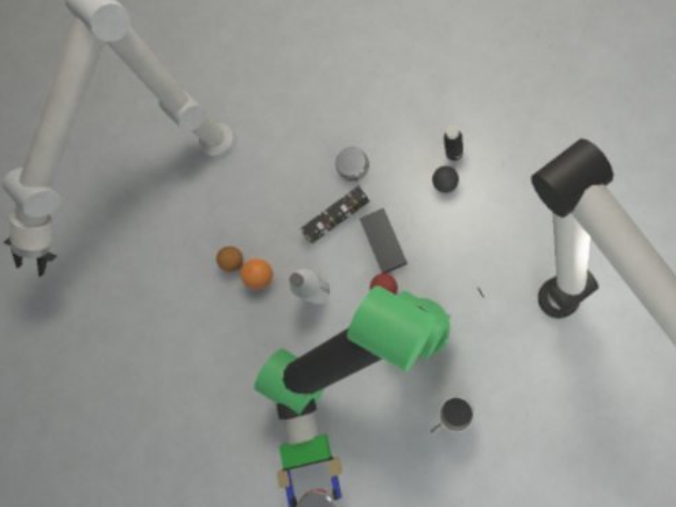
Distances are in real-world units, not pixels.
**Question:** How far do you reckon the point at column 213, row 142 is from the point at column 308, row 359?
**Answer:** 0.69 m.

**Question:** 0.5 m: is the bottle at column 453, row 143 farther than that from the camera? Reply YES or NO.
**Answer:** YES.

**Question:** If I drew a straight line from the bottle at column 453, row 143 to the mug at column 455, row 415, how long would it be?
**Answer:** 0.65 m.

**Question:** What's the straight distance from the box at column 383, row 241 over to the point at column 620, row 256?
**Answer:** 0.71 m.

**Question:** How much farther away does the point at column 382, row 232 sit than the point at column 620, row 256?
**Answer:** 0.67 m.

